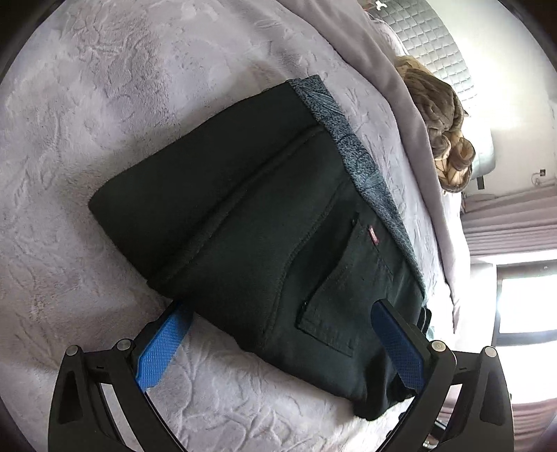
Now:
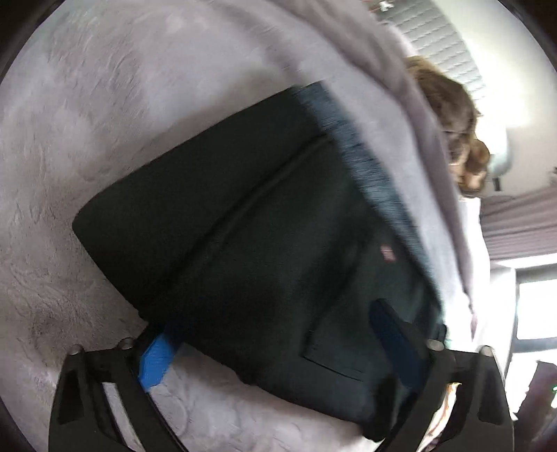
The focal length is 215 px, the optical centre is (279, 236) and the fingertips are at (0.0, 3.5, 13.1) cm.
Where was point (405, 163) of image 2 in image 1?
[391, 154]
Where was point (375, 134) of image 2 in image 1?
[364, 126]
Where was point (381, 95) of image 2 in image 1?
[371, 90]
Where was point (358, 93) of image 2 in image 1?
[349, 88]
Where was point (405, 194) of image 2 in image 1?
[391, 183]
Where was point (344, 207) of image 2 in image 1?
[334, 191]
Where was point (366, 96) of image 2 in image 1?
[357, 90]
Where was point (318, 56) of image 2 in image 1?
[314, 52]
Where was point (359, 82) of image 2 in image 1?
[351, 78]
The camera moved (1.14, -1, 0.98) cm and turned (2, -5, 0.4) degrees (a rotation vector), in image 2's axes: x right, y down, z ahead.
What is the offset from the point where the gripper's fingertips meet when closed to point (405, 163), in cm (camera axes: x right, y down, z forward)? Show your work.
In image 1: (391, 154)
Lens distortion: too large to triangulate
Depth by eye ≈ 21.0 cm
Right of the camera ≈ 14.7 cm
Down from the camera ≈ -8.5 cm
Offset = (right, down, depth) - fingertips = (14.7, -8.5, 21.0) - (0.0, 3.5, 13.1) = (14.7, -12.0, 7.9) cm
Between the fingers? no
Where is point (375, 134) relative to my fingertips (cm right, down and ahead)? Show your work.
In image 1: (364, 126)
Lens distortion: too large to triangulate
Depth by eye ≈ 18.2 cm
Right of the camera ≈ 9.6 cm
Down from the camera ≈ -10.2 cm
Offset = (right, down, depth) - fingertips = (9.6, -10.2, 18.2) - (0.0, 3.5, 13.1) = (9.6, -13.7, 5.1) cm
Between the fingers? no
